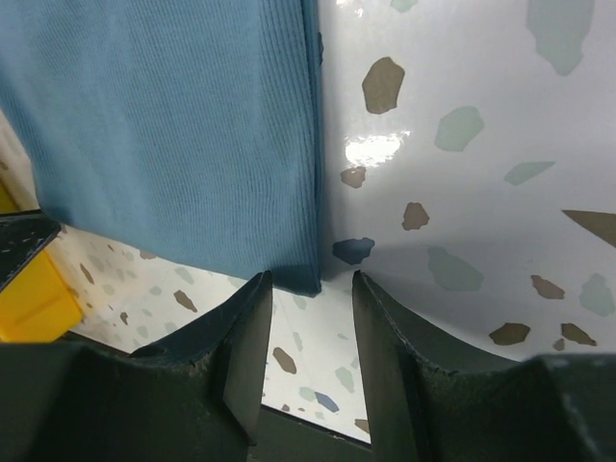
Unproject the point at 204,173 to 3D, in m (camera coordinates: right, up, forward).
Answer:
(-0.045, 0.026, 0.154)

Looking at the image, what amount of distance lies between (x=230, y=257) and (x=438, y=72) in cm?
11.0

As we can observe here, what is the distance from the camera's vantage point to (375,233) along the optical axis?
0.446ft

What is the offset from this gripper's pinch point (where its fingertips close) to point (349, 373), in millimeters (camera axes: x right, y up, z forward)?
(18, -49, 36)

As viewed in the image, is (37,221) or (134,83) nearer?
(134,83)

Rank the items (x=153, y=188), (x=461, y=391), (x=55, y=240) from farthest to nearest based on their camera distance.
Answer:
(x=55, y=240) > (x=153, y=188) > (x=461, y=391)

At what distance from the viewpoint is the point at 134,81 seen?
149mm

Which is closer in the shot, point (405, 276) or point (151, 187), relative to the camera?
point (405, 276)

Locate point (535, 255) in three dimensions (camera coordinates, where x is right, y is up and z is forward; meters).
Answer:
(0.064, -0.005, 0.109)

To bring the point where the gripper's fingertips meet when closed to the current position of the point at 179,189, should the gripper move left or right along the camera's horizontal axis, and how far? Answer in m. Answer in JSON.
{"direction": "left", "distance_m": 0.058}

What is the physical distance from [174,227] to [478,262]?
0.13 m

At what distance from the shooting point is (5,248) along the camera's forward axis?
0.20 metres

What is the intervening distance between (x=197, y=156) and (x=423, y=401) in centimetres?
12.8

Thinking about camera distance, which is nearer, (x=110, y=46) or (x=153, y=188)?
(x=110, y=46)

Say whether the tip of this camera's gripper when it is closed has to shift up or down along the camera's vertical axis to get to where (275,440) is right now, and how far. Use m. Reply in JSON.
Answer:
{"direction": "down", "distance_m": 0.124}

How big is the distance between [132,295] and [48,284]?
12.4cm

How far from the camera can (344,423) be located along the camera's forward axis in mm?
211

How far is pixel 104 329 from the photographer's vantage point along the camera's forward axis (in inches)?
14.14

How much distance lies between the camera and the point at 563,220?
10.1 cm

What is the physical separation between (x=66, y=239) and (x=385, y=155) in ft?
0.94

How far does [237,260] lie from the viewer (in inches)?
6.50

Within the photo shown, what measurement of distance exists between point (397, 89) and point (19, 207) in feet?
1.15

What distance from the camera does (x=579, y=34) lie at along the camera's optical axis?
0.266ft

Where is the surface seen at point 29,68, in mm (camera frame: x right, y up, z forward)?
(-137, 80, 179)

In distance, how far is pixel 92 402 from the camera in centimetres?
3.6

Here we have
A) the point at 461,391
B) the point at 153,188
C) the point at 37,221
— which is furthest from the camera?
the point at 37,221

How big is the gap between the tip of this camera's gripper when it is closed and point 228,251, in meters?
0.04
